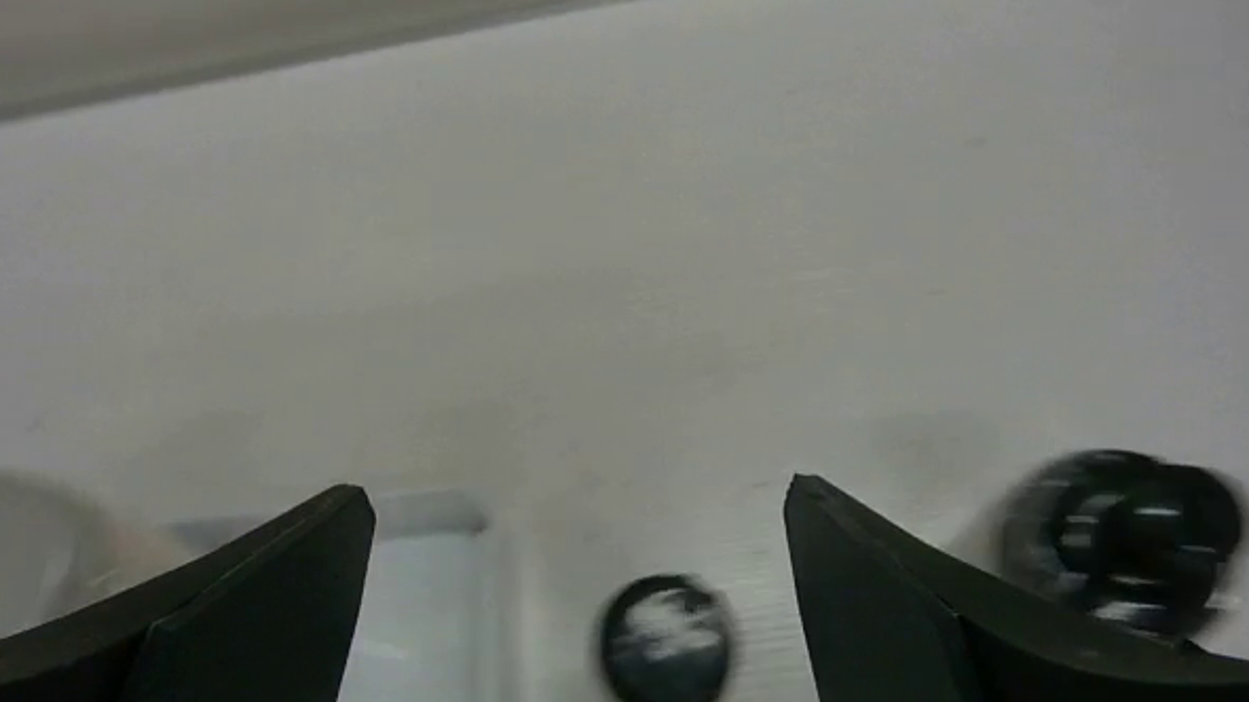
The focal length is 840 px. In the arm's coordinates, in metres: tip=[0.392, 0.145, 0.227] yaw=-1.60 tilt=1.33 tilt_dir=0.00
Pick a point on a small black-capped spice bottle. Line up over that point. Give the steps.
Small black-capped spice bottle: at (668, 626)
Going straight down, the gripper lands at: (641, 619)
Error right in the picture ≈ 0.008 m
Error up in the picture ≈ -0.002 m
Picture right, in the arm's axes = (cos(yaw), sin(yaw)) = (cos(-1.60), sin(-1.60)) = (-0.029, -1.000)
Picture up, in the arm's axes = (-sin(yaw), cos(yaw)) = (1.000, -0.029)
Move = error right × picture right + error up × picture up = 0.008 × (-0.029, -1.000) + (-0.002) × (1.000, -0.029) = (-0.002, -0.008) m
Target = tip + move = (0.392, 0.145) + (-0.002, -0.008) = (0.390, 0.137) m
Length of the move = √((-0.002)² + (-0.008)²) = 0.008 m
Lined up to begin with (within 0.02 m)? 0.008 < 0.02, so yes
